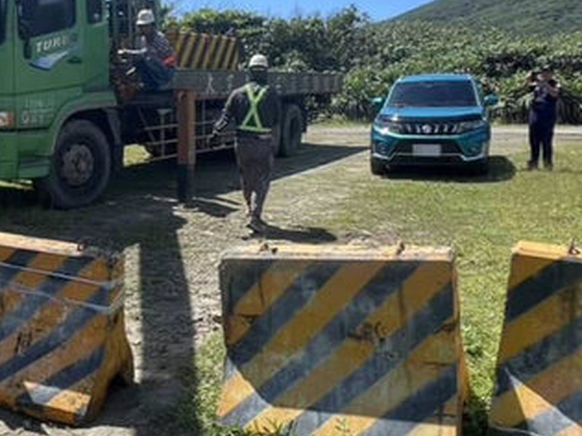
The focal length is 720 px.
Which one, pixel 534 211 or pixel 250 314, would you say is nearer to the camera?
pixel 250 314

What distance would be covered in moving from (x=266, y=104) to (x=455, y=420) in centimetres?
414

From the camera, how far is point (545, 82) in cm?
1075

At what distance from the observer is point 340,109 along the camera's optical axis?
1000 inches

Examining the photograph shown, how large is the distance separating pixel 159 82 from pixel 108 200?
1.51 m

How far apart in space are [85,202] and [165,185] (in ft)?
6.62

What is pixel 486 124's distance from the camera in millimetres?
10615

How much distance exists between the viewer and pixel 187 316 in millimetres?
5064

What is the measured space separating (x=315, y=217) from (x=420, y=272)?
4.67m

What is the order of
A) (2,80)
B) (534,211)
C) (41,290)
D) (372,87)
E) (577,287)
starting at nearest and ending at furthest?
(577,287), (41,290), (2,80), (534,211), (372,87)

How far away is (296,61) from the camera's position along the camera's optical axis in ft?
87.7

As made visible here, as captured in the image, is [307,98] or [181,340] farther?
[307,98]

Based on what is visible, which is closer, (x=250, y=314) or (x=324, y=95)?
(x=250, y=314)

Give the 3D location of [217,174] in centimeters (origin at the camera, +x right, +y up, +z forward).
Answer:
(-111, 70, 1105)

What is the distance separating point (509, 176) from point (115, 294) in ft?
26.3

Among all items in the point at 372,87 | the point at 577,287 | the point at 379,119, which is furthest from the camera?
the point at 372,87

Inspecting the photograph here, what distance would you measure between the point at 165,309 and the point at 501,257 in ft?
9.32

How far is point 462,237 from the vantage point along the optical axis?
696 centimetres

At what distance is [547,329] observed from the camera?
336 cm

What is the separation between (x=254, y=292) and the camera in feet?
12.0

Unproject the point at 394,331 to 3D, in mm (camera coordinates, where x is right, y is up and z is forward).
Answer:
(484, -504, 3453)

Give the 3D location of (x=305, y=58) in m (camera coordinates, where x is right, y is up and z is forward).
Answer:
(0.59, 6.23, 27.23)

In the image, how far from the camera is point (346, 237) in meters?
7.16
